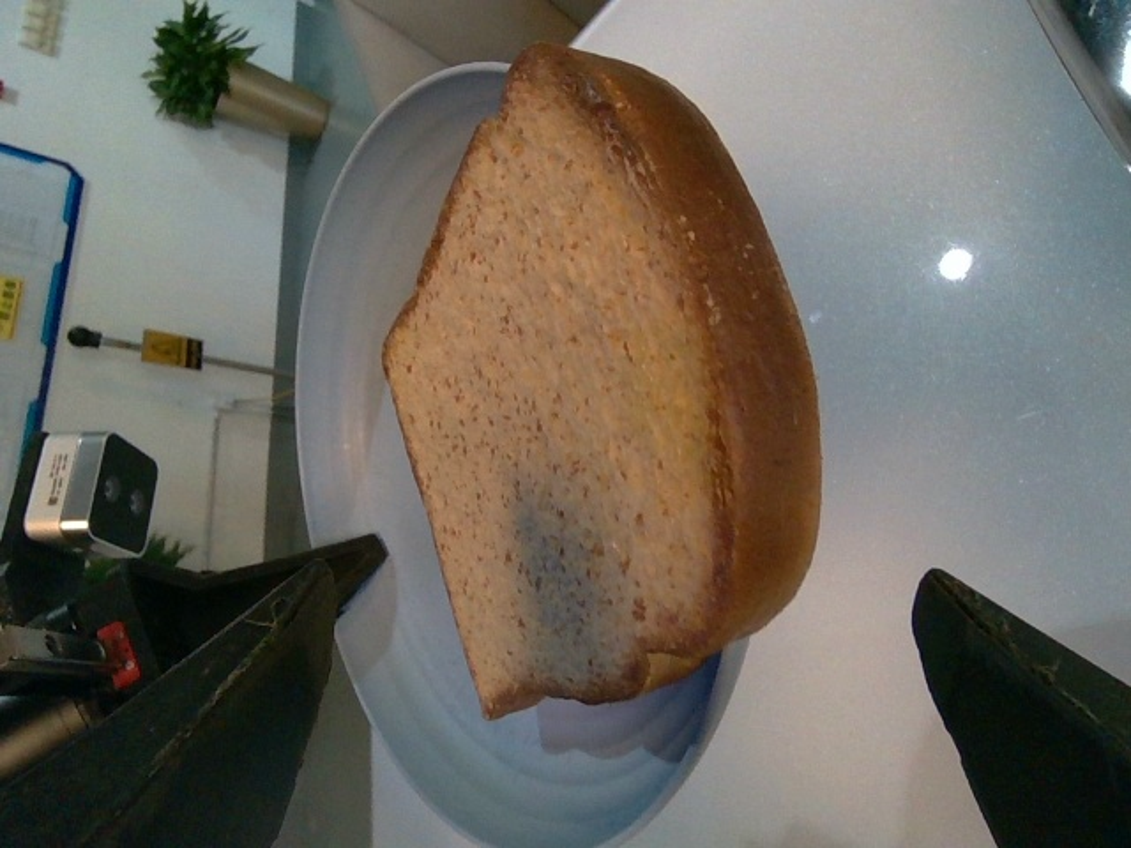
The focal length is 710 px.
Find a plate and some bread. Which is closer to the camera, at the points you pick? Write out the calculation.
Plate: pixel (562, 772), depth ≈ 17.8 cm
Bread: pixel (598, 366), depth ≈ 10.6 cm
Compare the depths: 10.6 < 17.8
Closer to the camera: bread
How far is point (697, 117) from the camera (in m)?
0.10
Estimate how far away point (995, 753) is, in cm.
8.5
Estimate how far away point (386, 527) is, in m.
0.25
